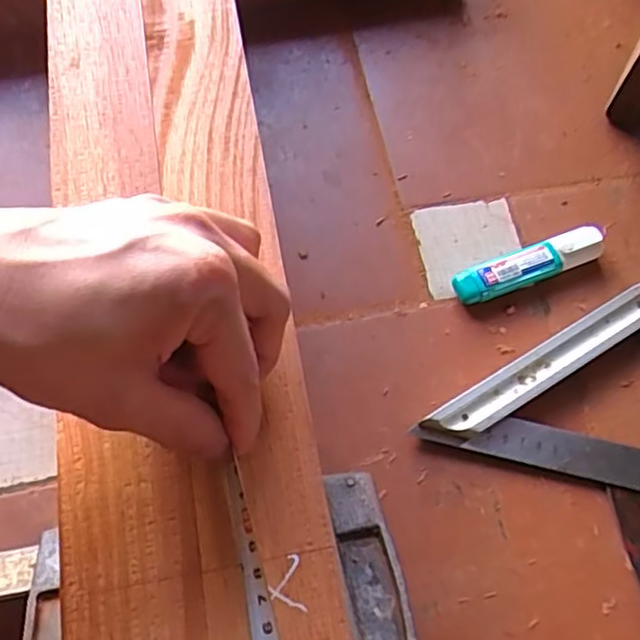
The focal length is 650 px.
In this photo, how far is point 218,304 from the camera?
0.717 feet

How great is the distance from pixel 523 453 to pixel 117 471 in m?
0.234

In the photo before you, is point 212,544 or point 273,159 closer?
point 212,544

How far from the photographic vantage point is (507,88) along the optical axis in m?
0.506

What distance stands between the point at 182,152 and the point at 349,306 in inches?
5.89

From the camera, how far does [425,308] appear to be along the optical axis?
1.407 feet

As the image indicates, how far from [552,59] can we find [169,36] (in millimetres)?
311

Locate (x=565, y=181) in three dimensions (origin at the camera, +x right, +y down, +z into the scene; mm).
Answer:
(178, -101, 472)

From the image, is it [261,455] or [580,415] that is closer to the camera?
[261,455]

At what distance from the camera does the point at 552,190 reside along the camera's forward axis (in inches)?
18.48

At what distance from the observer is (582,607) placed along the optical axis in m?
0.355

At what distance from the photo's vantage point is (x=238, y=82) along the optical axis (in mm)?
359

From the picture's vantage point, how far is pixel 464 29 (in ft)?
1.743

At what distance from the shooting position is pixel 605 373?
407mm

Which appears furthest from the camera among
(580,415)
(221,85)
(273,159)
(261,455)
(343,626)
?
(273,159)

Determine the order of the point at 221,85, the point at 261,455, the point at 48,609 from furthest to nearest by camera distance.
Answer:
the point at 221,85, the point at 48,609, the point at 261,455

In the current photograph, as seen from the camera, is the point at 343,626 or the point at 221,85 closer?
the point at 343,626

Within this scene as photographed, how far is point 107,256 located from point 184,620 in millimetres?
143

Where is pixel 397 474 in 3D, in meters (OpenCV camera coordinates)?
(0.045, 0.091, 0.381)

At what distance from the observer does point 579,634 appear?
0.350m

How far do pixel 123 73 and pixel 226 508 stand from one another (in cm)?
24.3

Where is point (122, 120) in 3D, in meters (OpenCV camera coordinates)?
(-0.105, -0.107, 0.347)

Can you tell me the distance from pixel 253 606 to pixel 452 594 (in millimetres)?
150
